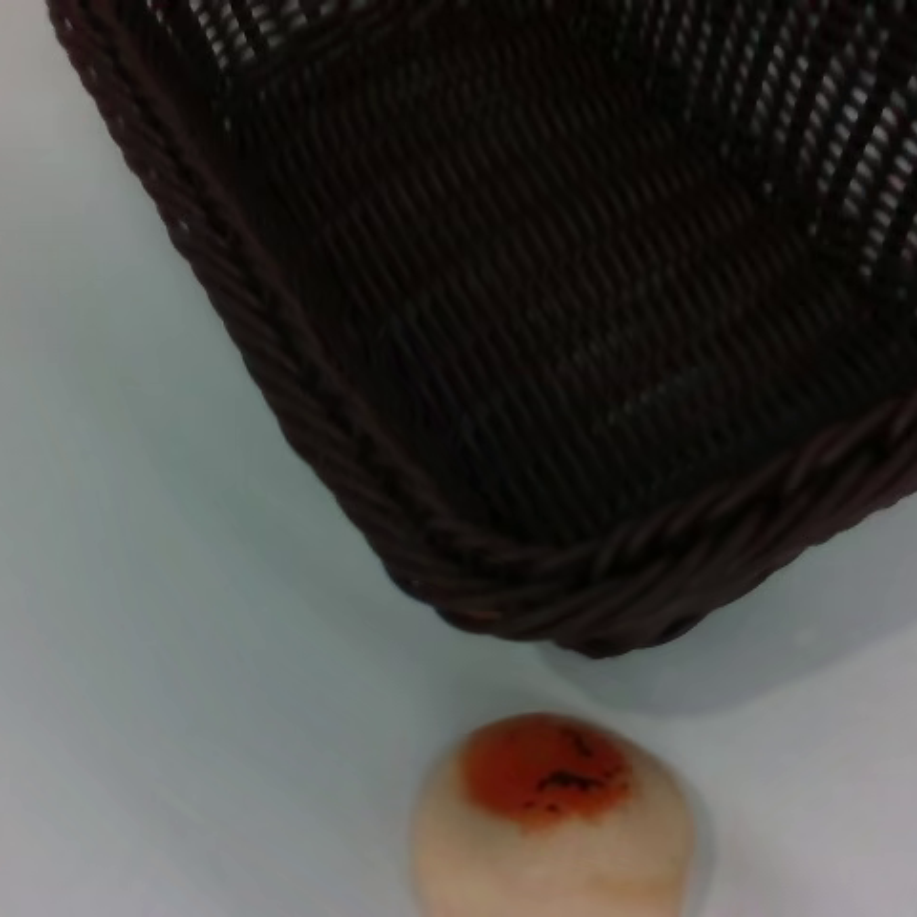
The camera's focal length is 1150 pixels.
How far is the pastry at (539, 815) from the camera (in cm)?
24.7
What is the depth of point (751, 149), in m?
0.36
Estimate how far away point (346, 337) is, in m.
0.34
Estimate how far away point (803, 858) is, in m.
0.26
